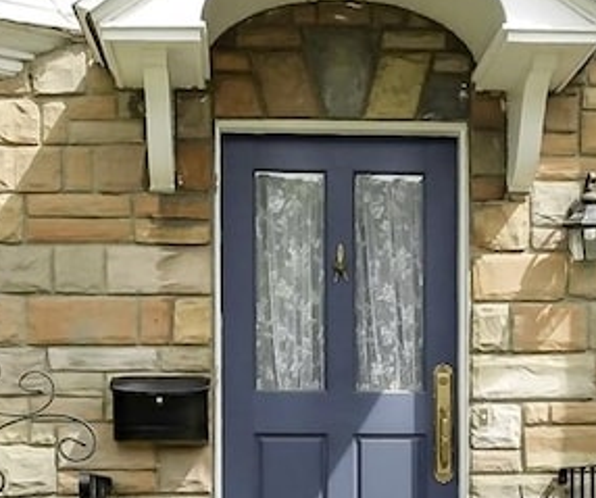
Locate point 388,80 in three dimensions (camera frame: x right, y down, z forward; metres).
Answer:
(0.38, -0.70, 5.92)

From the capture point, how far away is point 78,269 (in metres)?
5.77

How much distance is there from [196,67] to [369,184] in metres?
0.93

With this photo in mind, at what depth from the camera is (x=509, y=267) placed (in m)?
5.87

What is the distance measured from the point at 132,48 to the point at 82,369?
1.33m

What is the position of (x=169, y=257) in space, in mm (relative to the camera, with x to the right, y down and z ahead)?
(-520, 35, 5780)

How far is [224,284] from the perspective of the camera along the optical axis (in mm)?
5925

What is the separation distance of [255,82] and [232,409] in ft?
4.47

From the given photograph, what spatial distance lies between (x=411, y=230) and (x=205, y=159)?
0.92 metres

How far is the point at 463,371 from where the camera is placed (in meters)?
5.86

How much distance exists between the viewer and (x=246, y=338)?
232 inches

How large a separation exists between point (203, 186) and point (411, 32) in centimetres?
109

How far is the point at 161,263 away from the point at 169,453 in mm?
769

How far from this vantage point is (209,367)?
5756 mm

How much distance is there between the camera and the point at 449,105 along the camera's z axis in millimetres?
5935

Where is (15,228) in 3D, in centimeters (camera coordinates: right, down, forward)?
(-114, -8, 576)

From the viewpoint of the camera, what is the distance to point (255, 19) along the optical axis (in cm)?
591

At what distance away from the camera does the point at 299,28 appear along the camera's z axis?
19.4 feet
